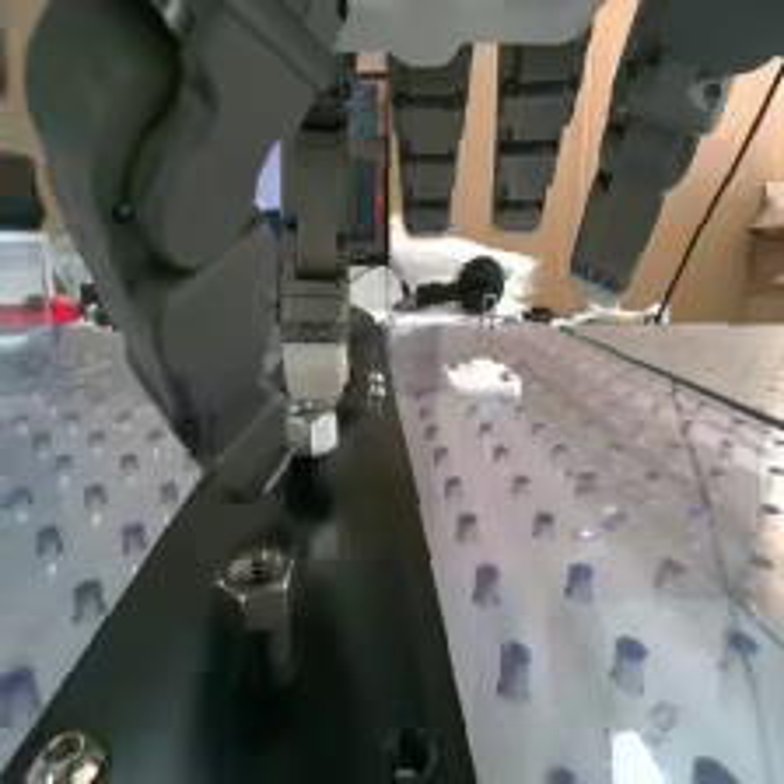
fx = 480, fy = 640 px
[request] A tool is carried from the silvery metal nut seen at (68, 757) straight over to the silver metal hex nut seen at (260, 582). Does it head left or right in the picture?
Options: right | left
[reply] right
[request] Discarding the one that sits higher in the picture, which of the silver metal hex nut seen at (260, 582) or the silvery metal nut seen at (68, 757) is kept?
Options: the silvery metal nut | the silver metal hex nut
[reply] the silvery metal nut
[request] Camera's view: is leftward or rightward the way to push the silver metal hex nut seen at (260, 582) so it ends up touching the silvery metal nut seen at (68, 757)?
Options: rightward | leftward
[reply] leftward
